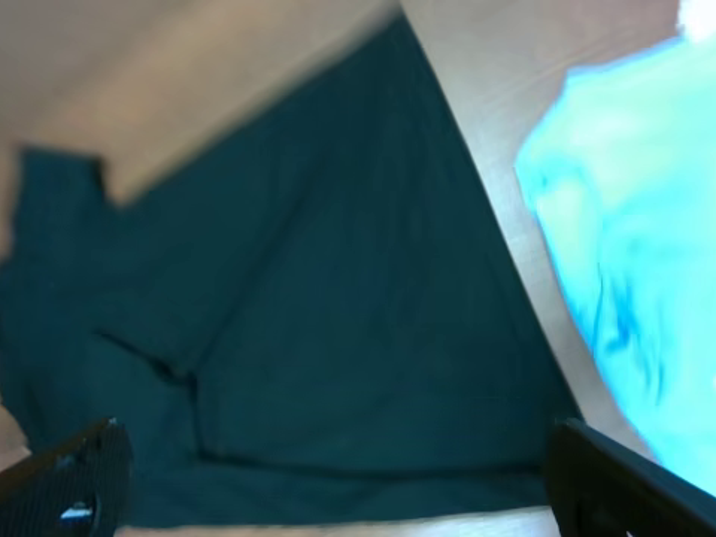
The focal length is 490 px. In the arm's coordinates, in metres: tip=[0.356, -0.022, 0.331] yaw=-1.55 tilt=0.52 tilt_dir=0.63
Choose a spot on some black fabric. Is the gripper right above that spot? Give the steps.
Black fabric: at (278, 313)
Spot straight below the gripper: (462, 303)
Error right in the picture: about -0.178 m
Error up in the picture: about -0.016 m
Picture right, in the arm's axes = (cos(yaw), sin(yaw)) = (cos(-1.55), sin(-1.55)) = (0.021, -1.000)
Picture up, in the arm's axes = (-sin(yaw), cos(yaw)) = (1.000, 0.021)
Move = error right * picture right + error up * picture up = -0.178 * (0.021, -1.000) + (-0.016) * (1.000, 0.021) = (-0.020, 0.178) m
Target = tip + move = (0.356, -0.022) + (-0.020, 0.178) = (0.336, 0.156) m
Length of the move = sqrt((-0.020)^2 + 0.178^2) = 0.179 m
Lined up (within 0.02 m)? 0.179 >= 0.02, so no
